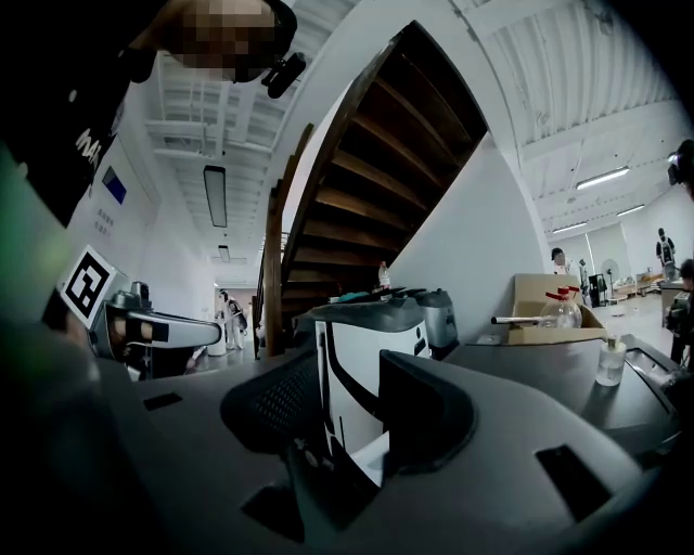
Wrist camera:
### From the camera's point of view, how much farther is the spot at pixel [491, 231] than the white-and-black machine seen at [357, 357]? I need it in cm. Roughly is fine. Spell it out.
Fifty-seven centimetres

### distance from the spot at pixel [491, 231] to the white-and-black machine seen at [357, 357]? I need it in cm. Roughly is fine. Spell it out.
One hundred fifty-three centimetres

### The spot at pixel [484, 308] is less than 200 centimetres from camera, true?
Yes

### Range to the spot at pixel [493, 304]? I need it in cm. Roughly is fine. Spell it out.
One hundred thirteen centimetres

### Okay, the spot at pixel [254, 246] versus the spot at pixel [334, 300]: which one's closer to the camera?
The spot at pixel [334, 300]

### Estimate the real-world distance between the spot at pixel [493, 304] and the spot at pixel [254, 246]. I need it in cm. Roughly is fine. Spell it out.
Four hundred forty-two centimetres

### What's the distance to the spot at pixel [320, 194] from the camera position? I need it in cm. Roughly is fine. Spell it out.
One hundred six centimetres

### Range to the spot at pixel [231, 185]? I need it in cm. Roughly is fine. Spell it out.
One hundred sixty-eight centimetres

